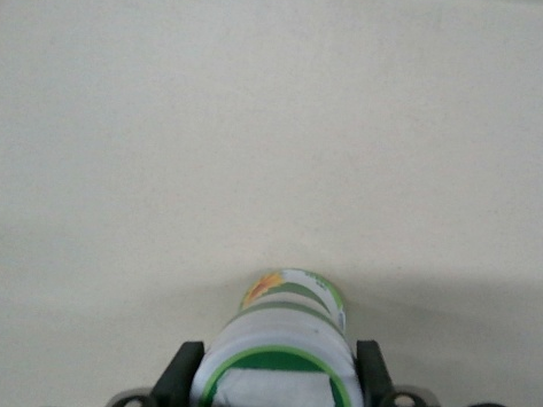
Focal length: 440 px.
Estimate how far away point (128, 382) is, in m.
0.221
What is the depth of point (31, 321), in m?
0.223
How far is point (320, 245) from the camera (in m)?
0.213
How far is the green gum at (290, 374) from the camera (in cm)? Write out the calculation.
Actual size ~ 4.7 cm
Endpoints: (195, 374), (356, 374)
Size in pixels = 356 - 195 = 161 px
Depth = focal length * actual size / size in pixels = 440 * 4.7 / 161 = 12.8 cm
